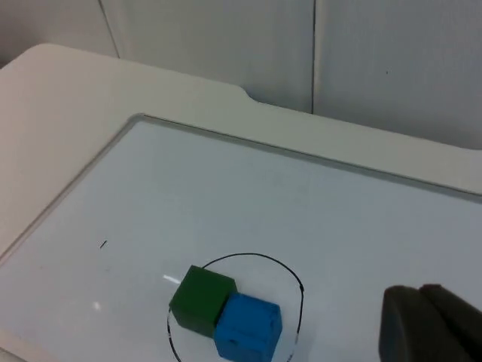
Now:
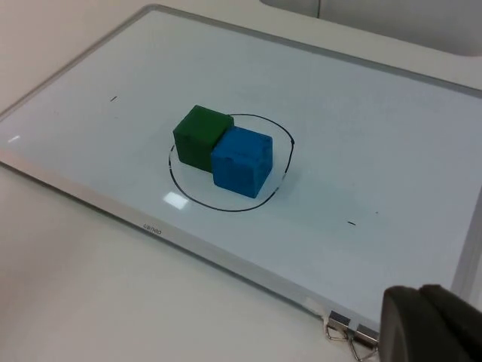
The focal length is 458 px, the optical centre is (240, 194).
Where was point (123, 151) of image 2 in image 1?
[118, 315]
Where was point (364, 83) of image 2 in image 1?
[370, 201]
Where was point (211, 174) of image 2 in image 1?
[213, 341]
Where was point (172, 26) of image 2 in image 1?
[160, 140]
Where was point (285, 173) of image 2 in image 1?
[297, 334]
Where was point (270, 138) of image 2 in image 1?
[278, 307]
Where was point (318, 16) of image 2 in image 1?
[312, 111]
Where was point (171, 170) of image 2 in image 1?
[170, 340]
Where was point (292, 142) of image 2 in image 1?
[301, 288]
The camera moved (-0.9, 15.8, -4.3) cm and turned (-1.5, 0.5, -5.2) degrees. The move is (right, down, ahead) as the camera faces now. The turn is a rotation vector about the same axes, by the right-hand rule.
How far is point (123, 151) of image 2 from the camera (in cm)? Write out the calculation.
In image 1: (118, 315)
Lens distortion: small
Without the rotation = (118, 315) rotated by (1.5, -0.5, 5.2) degrees = (105, 291)
Disparity in y = 291 − 151 = 140 px
Pixels from centre = 291 − 194 = 97 px
Depth = (focal length × move down − pixels from centre × move ahead) / disparity = (458 × 15.8 − 97 × (-4.3)) / 140 = (7236.4 − (-417.1)) / 140 = 7653.5 / 140 = 54.7 cm
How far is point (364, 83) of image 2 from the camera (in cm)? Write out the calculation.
In image 1: (370, 201)
Lens distortion: small
Without the rotation = (370, 201) rotated by (1.5, -0.5, 5.2) degrees = (365, 201)
Disparity in y = 201 − 83 = 118 px
Pixels from centre = 201 − 194 = 7 px
Depth = (focal length × move down − pixels from centre × move ahead) / disparity = (458 × 15.8 − 7 × (-4.3)) / 118 = (7236.4 − (-30.1)) / 118 = 7266.5 / 118 = 61.6 cm
